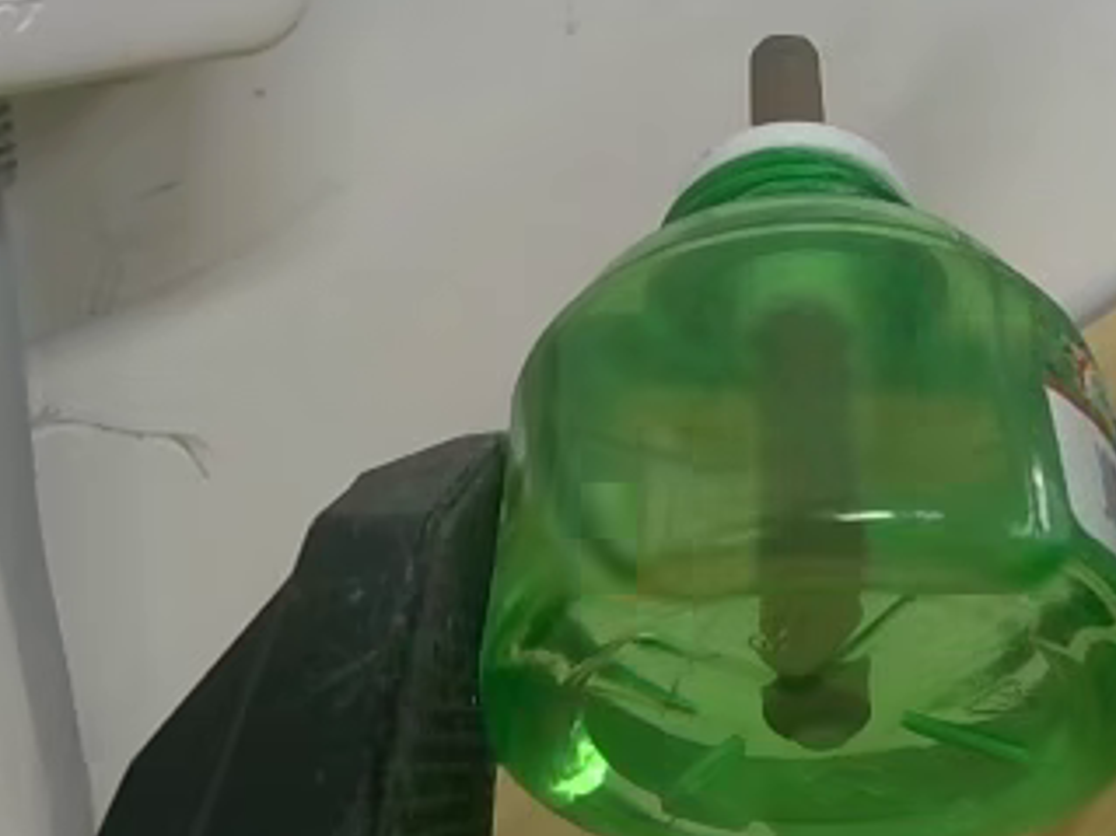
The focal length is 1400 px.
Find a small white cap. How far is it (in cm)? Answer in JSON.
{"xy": [788, 134], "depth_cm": 11.8}
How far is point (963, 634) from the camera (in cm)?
7.9
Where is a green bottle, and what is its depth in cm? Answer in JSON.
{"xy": [827, 624], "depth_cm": 7.8}
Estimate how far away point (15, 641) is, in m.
0.22
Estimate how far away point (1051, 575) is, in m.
0.08
